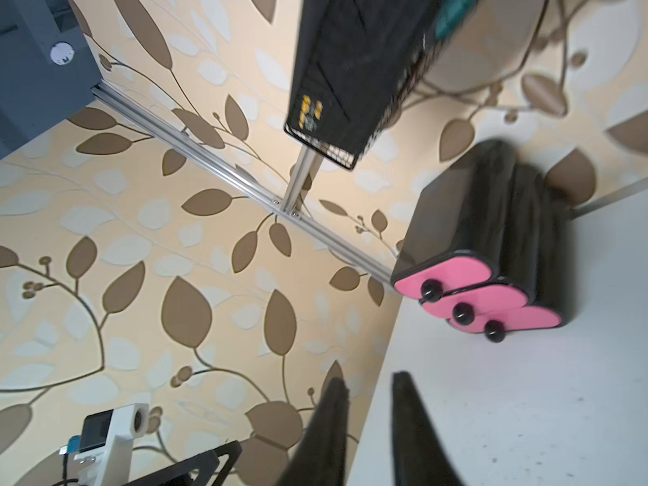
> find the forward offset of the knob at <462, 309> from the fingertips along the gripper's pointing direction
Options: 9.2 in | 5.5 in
9.2 in
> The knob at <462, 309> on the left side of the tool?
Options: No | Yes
No
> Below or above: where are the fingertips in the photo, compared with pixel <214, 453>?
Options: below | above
above
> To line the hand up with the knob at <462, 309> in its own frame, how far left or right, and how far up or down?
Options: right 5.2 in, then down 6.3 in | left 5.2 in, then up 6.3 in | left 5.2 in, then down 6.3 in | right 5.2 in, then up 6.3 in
right 5.2 in, then down 6.3 in
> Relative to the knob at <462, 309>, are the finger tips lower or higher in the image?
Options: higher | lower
lower
